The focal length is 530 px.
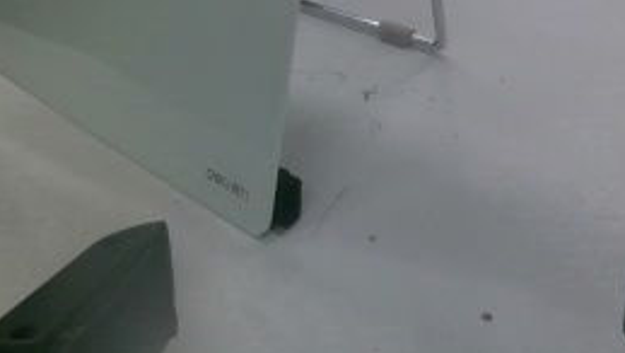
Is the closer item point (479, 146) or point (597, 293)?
point (597, 293)

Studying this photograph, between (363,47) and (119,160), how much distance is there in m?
0.136

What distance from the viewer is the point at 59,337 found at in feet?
0.208

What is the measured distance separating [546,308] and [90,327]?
13.0 centimetres

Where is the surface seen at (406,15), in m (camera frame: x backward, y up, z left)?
(-0.306, 0.092, -0.055)

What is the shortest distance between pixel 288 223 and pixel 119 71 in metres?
0.093

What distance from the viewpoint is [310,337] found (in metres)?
0.152

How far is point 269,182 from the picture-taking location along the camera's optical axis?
0.173m

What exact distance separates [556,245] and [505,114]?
7.6cm

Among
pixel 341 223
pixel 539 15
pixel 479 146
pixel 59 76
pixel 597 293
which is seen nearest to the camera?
pixel 597 293

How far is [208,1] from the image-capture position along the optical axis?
17.1cm

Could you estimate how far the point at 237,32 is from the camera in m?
0.167

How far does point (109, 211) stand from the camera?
8.00 inches

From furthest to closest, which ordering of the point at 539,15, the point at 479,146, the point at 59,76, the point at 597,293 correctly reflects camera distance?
the point at 539,15 → the point at 59,76 → the point at 479,146 → the point at 597,293

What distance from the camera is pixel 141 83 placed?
207 millimetres

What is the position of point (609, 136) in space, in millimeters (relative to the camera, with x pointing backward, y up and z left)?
(-207, 16, -122)

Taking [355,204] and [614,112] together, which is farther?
[614,112]

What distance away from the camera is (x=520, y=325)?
14.7 cm

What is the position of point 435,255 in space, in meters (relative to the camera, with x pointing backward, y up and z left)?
(-0.171, -0.026, -0.041)

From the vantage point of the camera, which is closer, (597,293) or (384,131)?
(597,293)

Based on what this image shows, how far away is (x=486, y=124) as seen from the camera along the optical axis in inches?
8.72

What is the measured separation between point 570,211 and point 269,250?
107mm

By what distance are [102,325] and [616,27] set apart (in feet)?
0.961
